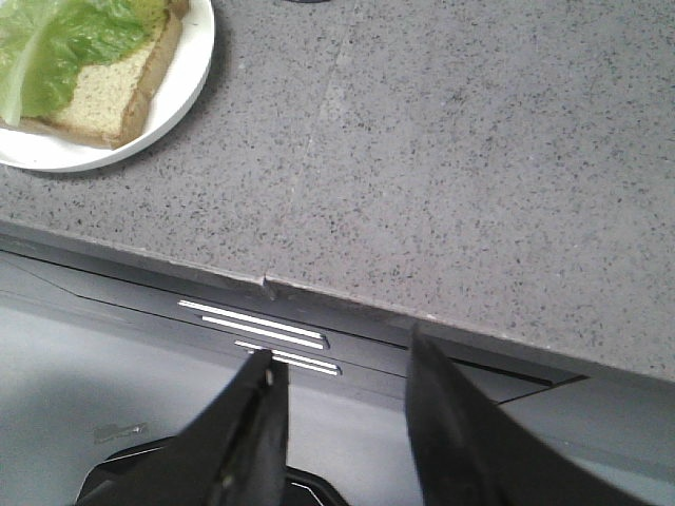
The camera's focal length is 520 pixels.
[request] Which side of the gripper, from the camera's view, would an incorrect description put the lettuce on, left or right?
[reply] right
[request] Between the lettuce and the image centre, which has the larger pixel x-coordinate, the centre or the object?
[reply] the centre
